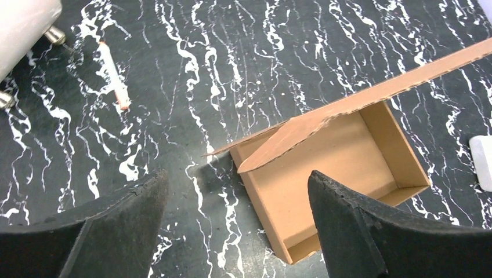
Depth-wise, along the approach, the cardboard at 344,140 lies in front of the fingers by 21 cm.
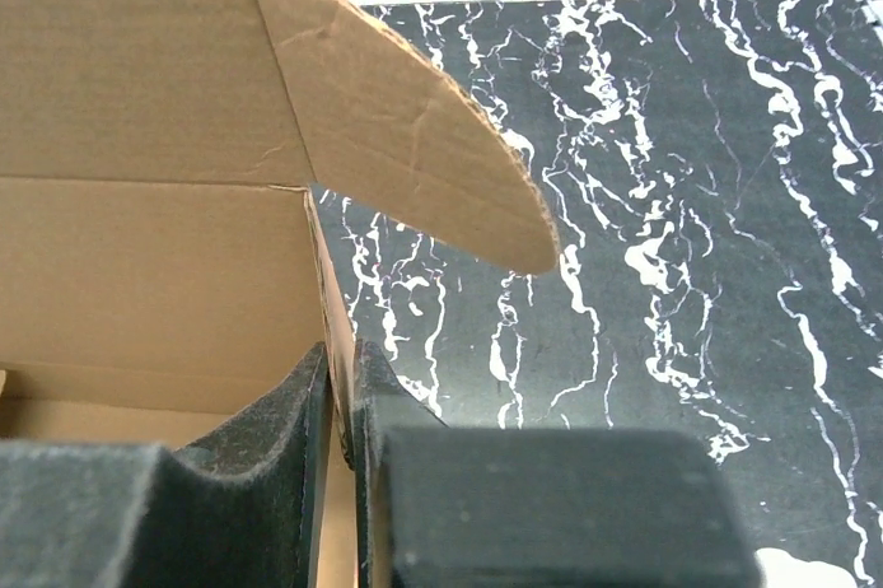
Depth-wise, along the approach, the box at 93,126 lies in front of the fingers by 3 cm.
